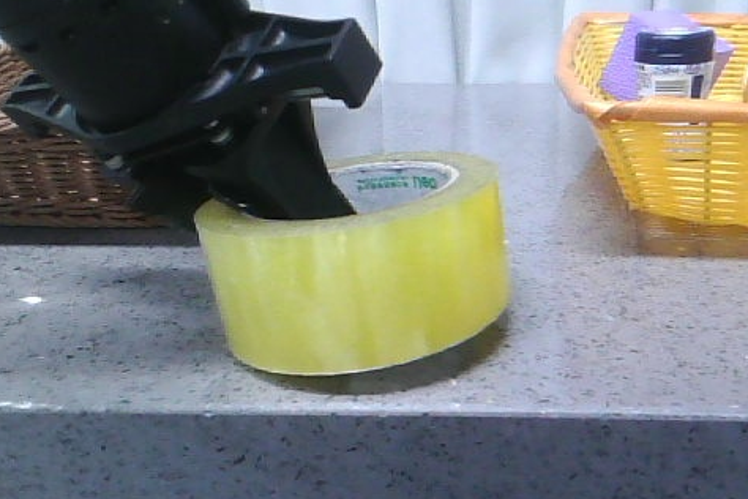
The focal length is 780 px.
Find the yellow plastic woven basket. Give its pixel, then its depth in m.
(733, 161), 0.347 m
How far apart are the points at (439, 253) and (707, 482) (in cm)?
11.7
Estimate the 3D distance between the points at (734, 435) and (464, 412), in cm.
8.8
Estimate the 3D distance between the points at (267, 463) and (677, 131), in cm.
21.7
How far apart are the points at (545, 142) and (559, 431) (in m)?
0.67
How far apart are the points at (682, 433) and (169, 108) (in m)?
0.19
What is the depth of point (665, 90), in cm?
47.6
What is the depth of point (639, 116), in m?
0.33
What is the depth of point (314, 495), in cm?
26.5
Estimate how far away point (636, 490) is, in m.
0.26
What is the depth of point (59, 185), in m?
0.38
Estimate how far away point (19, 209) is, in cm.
39.4
